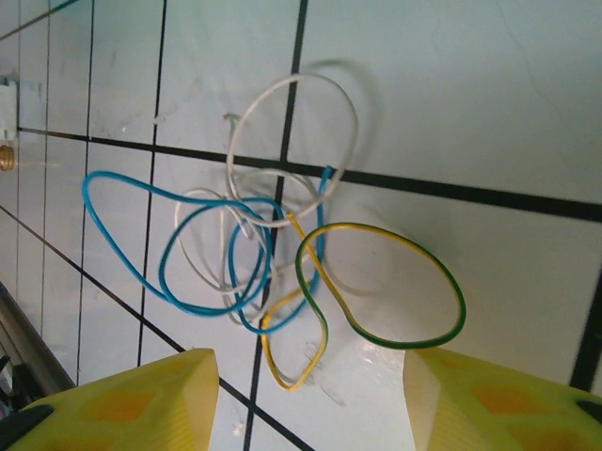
From the lens, pixel x=61, y=231 is about 31.2cm away.
Behind pixel x=588, y=120, at a greater camera distance, sits pixel x=59, y=344, by 24.8cm.
Pixel x=59, y=344 and pixel x=588, y=120 are 39.1cm apart.
The Euclidean distance from pixel x=520, y=274 to pixel x=200, y=153 measures 13.9cm.
Looking through the camera, pixel x=520, y=274 is about 8.8cm away.
As the crow flies, pixel x=61, y=231 to pixel x=515, y=290 is 33.9cm.
